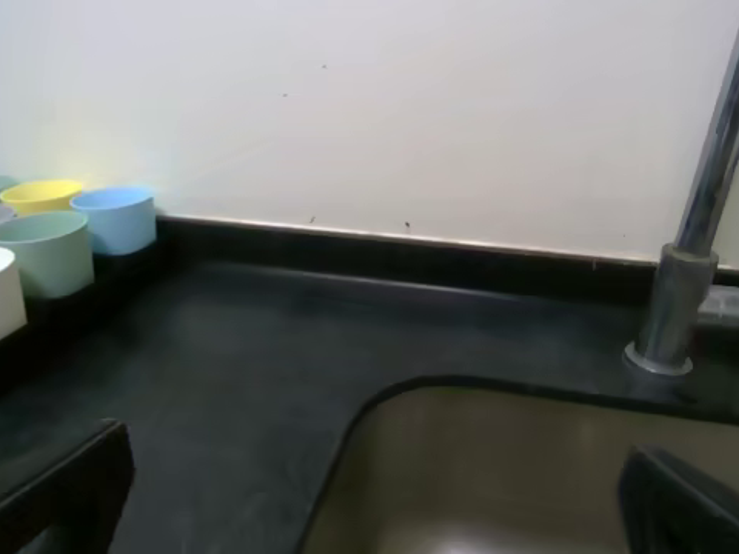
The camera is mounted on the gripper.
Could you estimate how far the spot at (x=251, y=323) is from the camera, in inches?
17.4 inches.
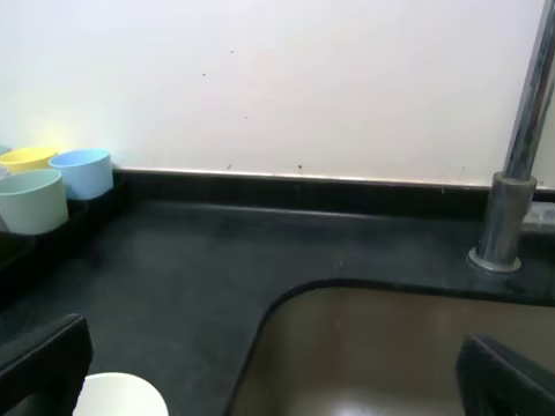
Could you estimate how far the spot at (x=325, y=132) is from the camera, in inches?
19.0 inches.
